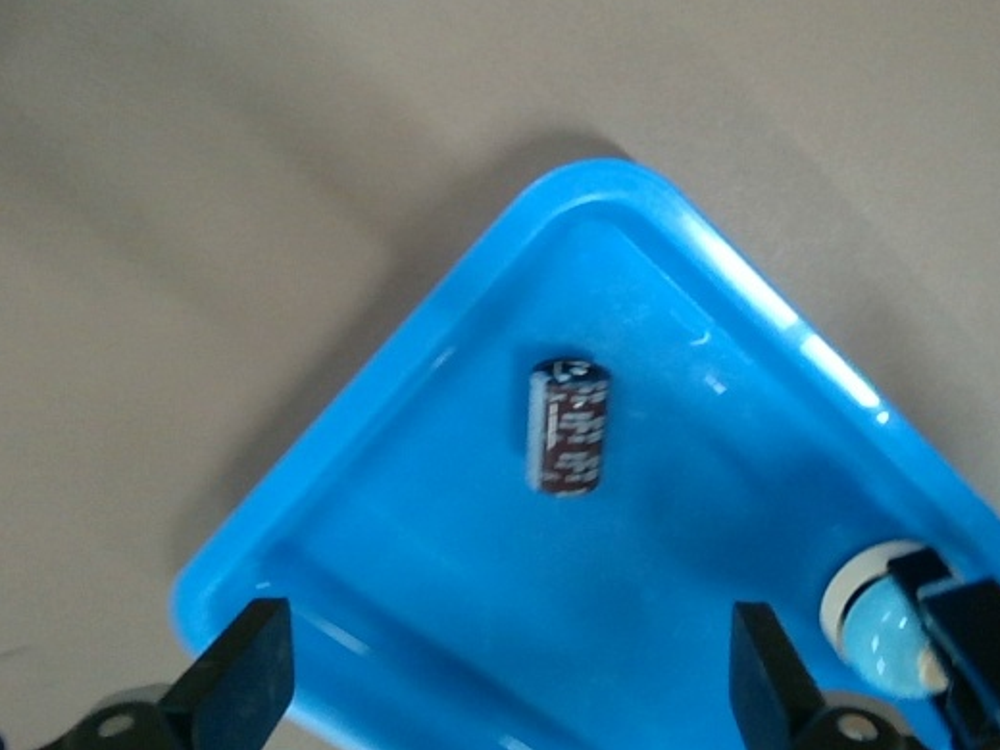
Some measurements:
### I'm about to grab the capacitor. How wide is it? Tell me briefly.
Approximately 2.9 cm.

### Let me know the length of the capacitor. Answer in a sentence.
My estimate is 5.2 cm.

